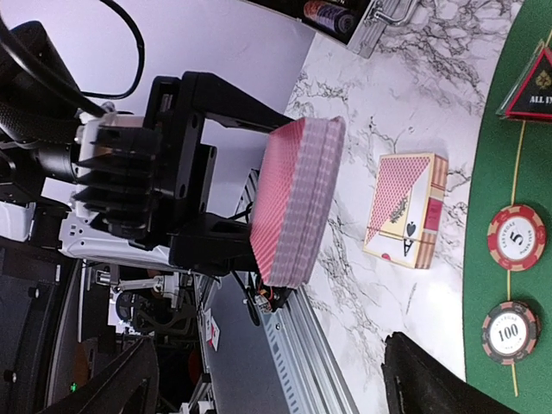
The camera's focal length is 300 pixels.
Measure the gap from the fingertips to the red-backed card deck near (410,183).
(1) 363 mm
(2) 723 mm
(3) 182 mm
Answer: 3
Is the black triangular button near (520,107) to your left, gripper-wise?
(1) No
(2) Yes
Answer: 1
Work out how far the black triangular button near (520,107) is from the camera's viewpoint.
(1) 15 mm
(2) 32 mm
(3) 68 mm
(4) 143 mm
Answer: 4
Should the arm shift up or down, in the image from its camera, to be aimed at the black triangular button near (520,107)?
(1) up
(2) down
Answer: 1
